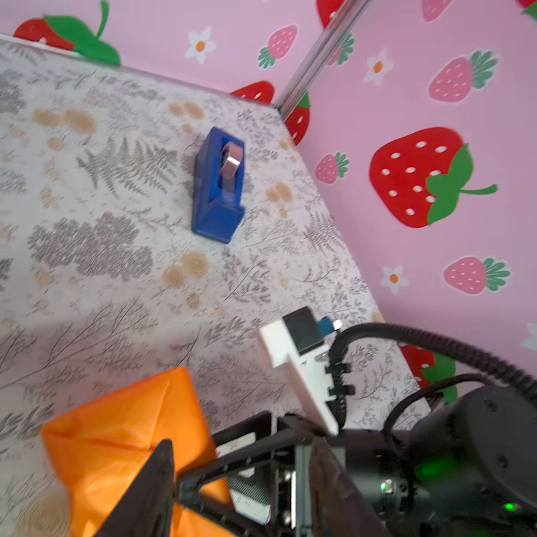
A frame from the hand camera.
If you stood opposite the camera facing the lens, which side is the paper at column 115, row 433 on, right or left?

right

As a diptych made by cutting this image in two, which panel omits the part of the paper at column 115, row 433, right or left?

right

